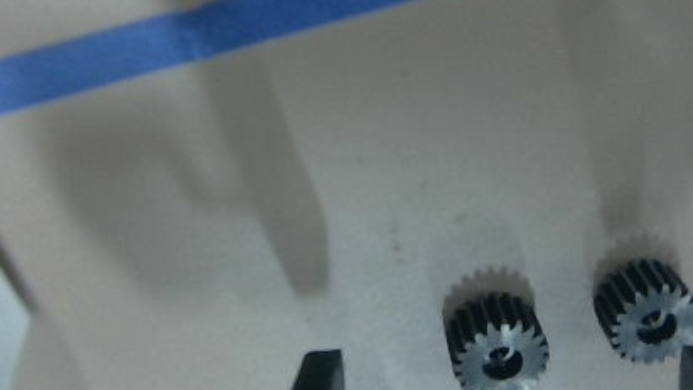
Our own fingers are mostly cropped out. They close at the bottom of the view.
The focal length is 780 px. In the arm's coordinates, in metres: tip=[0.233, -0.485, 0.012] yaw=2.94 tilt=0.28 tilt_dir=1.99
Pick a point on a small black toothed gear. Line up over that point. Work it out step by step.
Small black toothed gear: pixel (644, 309)
Going straight down, the gripper lands at: (497, 346)
Offset right in the image ≈ 0.033 m
Offset up in the image ≈ 0.006 m
Image right, in the arm's axes = (cos(yaw), sin(yaw)) = (cos(2.94), sin(2.94)) = (-0.980, 0.200)
Image up, in the arm's axes = (-sin(yaw), cos(yaw)) = (-0.200, -0.980)
Move = offset right × image right + offset up × image up = 0.033 × (-0.980, 0.200) + 0.006 × (-0.200, -0.980) = (-0.034, 0.001) m
Target = tip + move = (0.233, -0.485) + (-0.034, 0.001) = (0.199, -0.484) m
Distance to move = √((-0.034)² + 0.001²) = 0.034 m
Lined up to begin with (within 0.02 m)? 0.034 ≥ 0.02, so no
